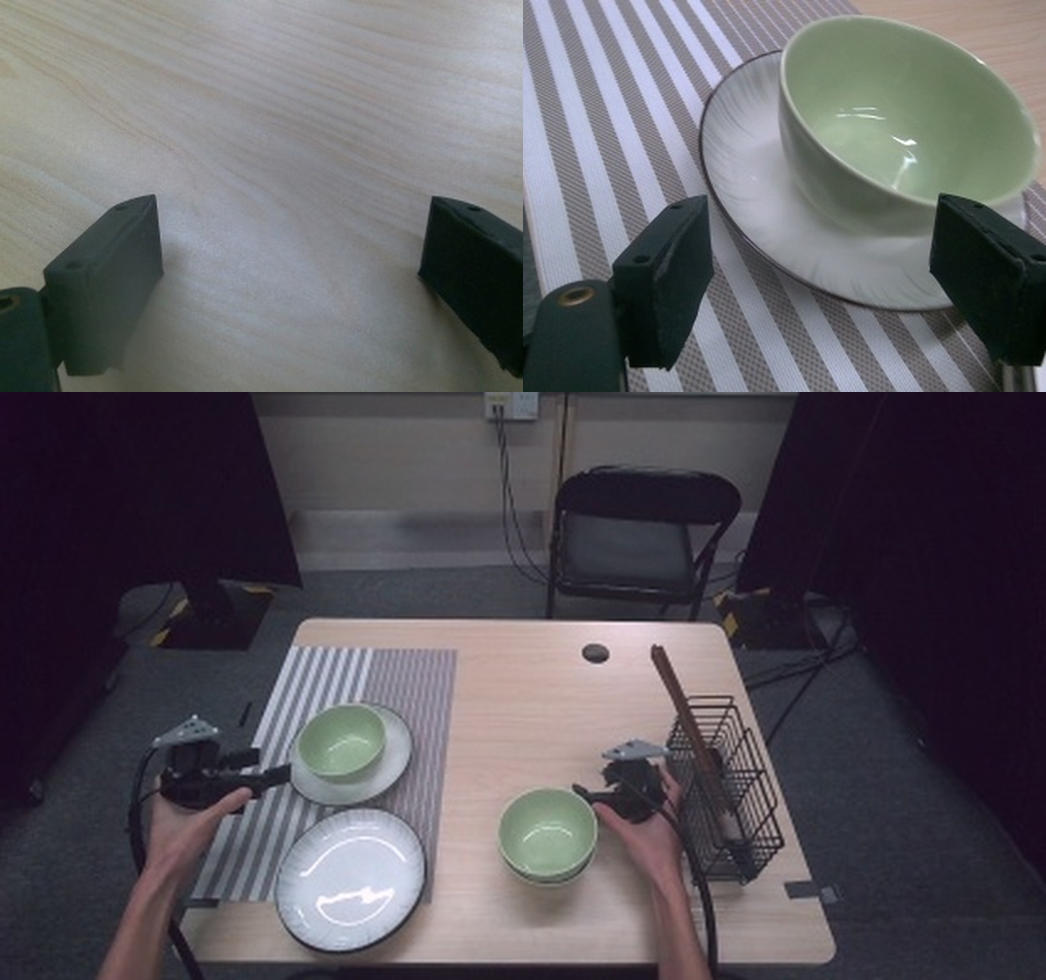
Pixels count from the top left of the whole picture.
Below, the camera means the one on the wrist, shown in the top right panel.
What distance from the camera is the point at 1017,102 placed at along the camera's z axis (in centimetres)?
17.2

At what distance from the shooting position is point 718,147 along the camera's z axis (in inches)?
7.31

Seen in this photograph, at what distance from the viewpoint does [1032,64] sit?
1.183 ft

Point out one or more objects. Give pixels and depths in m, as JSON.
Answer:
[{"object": "striped placemat", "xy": [607, 123], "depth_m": 0.209}, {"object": "white saucer", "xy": [768, 196], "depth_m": 0.201}, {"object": "pale green bowl", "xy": [903, 123], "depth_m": 0.216}]

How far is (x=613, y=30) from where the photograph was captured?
26.1 cm

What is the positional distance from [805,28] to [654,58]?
134mm

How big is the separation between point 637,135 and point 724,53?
4.14 inches

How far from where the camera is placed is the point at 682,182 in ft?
0.640

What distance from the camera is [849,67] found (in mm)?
200

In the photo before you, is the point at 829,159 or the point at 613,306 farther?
the point at 829,159

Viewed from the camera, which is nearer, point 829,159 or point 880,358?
point 829,159

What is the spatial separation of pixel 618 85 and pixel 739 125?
8.8 centimetres

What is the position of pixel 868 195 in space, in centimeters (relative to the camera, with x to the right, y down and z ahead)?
(3.1, 0.0, 13.1)

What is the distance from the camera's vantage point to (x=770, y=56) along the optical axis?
8.82 inches

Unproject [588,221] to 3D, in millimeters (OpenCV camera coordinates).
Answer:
(-95, 12, 172)

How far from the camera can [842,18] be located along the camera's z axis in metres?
0.181

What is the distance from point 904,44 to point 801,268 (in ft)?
0.446

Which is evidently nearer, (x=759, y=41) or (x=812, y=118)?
(x=812, y=118)
